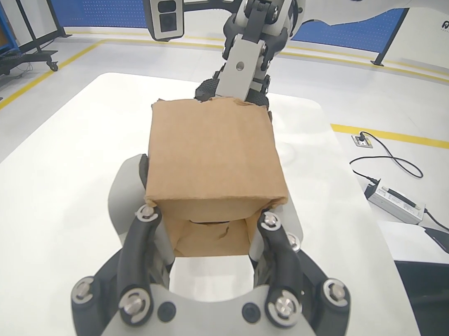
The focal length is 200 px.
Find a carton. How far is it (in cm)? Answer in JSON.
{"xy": [211, 154], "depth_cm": 10.4}
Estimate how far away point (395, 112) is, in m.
1.72
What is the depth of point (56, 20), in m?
2.61
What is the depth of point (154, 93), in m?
0.48
